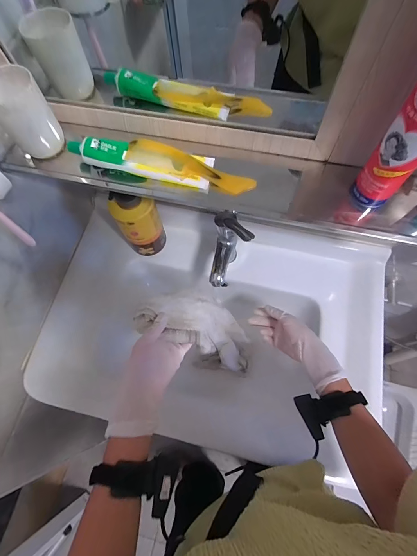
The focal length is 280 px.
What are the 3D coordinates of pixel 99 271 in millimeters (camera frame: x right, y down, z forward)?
(-256, -15, 653)

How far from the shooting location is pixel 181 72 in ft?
3.745

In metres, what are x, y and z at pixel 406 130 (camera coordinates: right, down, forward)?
(0.198, -0.148, 0.279)

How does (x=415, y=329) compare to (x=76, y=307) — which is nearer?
(x=76, y=307)

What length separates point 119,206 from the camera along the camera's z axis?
52.7 centimetres

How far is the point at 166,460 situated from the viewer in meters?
0.366

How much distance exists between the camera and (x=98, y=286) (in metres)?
0.650

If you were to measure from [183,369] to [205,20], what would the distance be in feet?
5.831

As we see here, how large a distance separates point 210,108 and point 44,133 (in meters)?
0.251

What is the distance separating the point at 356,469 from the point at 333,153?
1.468ft

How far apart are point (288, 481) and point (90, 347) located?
45.4 cm

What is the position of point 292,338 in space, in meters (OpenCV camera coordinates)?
(0.153, 0.110, 0.511)

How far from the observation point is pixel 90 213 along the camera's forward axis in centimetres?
69.8

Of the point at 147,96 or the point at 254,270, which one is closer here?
the point at 147,96

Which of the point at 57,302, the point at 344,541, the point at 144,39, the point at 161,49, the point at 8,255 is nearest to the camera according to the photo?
the point at 344,541

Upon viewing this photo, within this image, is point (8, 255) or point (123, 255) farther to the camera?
point (123, 255)

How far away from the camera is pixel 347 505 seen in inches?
14.39

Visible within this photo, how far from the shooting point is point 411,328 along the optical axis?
1.007m

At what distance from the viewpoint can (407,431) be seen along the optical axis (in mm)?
1184

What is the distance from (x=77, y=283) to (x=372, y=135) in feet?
1.961

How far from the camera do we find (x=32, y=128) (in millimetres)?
392

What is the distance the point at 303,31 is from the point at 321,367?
81.1 cm

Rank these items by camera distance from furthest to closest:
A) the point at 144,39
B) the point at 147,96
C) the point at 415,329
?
1. the point at 415,329
2. the point at 144,39
3. the point at 147,96
